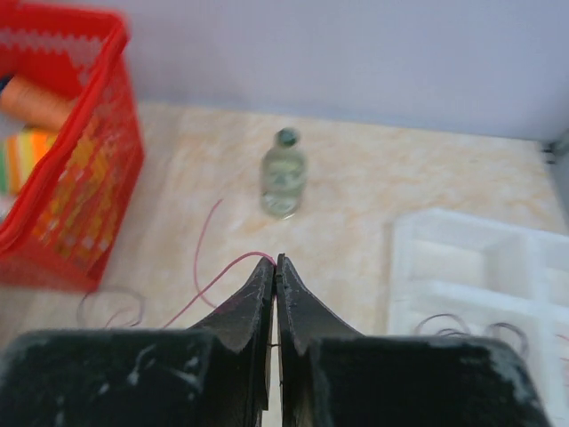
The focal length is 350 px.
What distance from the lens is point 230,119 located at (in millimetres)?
670

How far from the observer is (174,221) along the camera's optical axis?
556 millimetres

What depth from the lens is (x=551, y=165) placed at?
2.233ft

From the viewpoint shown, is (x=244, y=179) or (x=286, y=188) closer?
(x=286, y=188)

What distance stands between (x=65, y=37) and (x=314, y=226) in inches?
16.79

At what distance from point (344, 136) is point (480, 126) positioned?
276 mm

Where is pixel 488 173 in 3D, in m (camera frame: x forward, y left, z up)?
(0.645, -0.381, 0.081)

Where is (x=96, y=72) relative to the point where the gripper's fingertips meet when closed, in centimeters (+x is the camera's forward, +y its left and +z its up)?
(21.9, 19.7, 17.4)

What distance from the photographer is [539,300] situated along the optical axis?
1.450 feet

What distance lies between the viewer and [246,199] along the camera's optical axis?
58.4cm

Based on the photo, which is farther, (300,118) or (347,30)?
(300,118)

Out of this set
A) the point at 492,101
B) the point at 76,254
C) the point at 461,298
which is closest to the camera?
the point at 76,254

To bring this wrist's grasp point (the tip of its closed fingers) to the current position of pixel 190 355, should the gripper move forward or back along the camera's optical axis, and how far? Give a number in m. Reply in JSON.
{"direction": "back", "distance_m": 0.117}

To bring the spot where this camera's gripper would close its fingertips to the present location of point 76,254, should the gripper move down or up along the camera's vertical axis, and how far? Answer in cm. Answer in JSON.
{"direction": "down", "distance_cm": 2.4}

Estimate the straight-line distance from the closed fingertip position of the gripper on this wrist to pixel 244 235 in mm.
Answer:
406

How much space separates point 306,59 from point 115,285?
0.47 metres

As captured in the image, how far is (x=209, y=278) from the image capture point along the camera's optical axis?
0.51 m

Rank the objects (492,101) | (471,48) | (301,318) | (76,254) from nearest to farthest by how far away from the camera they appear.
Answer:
(301,318) < (76,254) < (471,48) < (492,101)

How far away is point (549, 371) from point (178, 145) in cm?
63.2

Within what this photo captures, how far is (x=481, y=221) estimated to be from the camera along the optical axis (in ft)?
1.65

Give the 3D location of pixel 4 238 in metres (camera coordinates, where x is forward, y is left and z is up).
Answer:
(0.273, 0.222, -0.018)

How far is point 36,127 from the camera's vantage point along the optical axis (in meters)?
0.49

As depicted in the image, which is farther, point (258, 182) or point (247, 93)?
point (247, 93)

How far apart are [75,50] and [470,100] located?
0.64 meters

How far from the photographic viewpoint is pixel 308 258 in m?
0.54

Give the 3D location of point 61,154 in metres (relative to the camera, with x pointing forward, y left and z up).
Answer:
(0.314, 0.203, 0.057)

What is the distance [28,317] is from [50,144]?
236 millimetres
